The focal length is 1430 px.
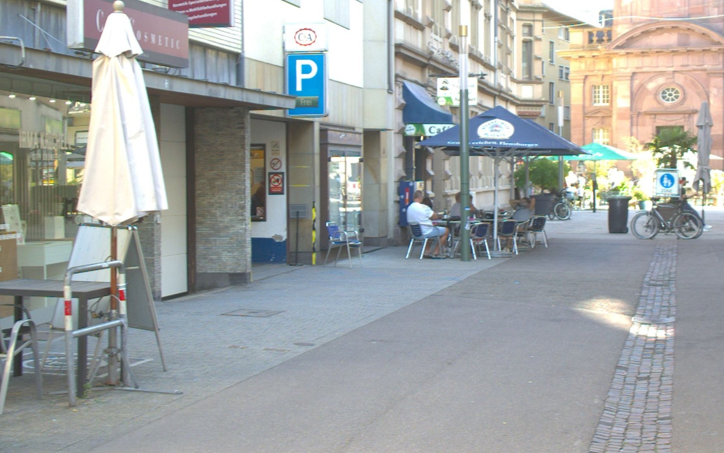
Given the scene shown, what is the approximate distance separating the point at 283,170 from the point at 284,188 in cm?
32

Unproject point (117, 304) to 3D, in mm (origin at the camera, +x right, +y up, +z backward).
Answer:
(-1883, -596, -11039)

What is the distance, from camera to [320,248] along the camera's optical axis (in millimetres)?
25538

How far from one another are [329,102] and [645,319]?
7649 mm

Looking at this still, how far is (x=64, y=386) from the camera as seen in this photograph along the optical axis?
35.4ft

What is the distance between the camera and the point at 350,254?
90.2ft

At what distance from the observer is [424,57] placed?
34054mm

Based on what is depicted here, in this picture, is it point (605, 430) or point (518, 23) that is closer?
point (605, 430)

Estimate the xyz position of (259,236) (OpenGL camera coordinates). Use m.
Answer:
(-1.49, -0.15, -20.93)

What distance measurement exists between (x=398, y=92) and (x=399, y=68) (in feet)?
1.96

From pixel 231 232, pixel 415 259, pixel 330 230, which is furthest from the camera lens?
pixel 415 259

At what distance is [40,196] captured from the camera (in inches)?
710

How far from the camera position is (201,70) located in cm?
1884

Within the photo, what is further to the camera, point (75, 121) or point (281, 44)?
point (281, 44)

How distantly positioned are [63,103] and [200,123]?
5.84 meters

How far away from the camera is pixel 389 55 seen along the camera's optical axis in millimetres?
29628

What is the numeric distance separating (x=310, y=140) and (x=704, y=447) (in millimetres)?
17205

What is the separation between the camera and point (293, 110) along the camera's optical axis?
20955 mm

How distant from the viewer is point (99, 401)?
33.3 feet

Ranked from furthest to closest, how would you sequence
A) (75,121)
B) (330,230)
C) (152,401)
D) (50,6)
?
(330,230)
(75,121)
(50,6)
(152,401)

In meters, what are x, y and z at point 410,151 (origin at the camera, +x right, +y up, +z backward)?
(1.11, 1.71, -32.72)

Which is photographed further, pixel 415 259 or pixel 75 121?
pixel 415 259

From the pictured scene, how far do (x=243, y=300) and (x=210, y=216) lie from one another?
8.91ft
